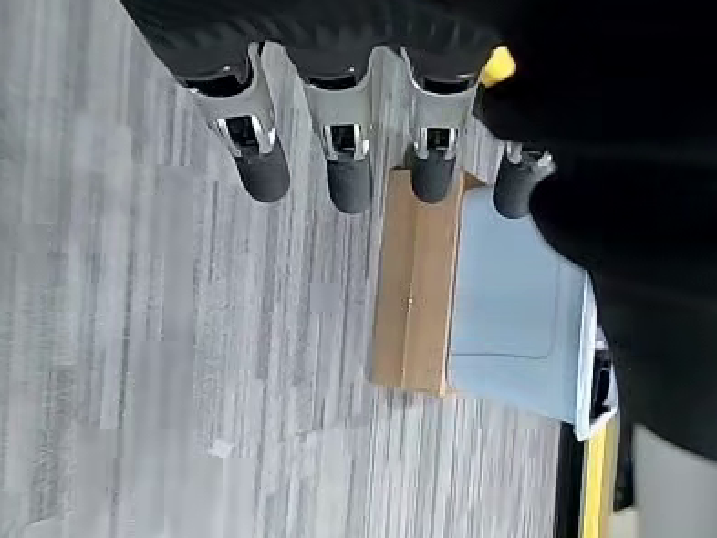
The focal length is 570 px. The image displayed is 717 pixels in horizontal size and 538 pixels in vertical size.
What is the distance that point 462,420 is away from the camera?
1.31 metres

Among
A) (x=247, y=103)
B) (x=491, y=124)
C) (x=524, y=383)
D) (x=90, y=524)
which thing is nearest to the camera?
(x=491, y=124)

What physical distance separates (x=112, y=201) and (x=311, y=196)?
12.54 inches

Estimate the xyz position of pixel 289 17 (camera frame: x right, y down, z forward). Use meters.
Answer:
(-0.010, -0.036, 0.086)

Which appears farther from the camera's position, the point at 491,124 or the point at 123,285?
the point at 123,285

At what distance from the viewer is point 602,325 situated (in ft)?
0.21

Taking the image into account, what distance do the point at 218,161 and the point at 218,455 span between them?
1.181ft

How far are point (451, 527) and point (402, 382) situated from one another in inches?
22.29

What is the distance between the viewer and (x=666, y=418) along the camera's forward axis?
0.194 ft

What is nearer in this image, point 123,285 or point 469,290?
point 123,285

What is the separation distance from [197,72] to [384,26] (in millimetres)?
41

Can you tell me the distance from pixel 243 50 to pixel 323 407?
2.718 feet

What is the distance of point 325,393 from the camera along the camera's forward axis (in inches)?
35.01

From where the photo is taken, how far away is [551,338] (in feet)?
2.65

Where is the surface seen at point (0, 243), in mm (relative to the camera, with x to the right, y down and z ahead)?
(-298, -20, 495)

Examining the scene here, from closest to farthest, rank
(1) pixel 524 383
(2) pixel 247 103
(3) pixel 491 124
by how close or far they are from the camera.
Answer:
(3) pixel 491 124 < (2) pixel 247 103 < (1) pixel 524 383

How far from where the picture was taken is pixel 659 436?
60mm

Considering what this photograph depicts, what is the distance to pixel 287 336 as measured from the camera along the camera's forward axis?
0.81 metres

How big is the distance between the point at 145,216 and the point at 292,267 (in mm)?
250

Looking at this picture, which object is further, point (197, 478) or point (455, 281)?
point (455, 281)

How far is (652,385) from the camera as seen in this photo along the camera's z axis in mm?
59

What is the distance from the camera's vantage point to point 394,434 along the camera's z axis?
3.493 ft

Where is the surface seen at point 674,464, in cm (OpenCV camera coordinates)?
(3.4, 2.1, 6.0)
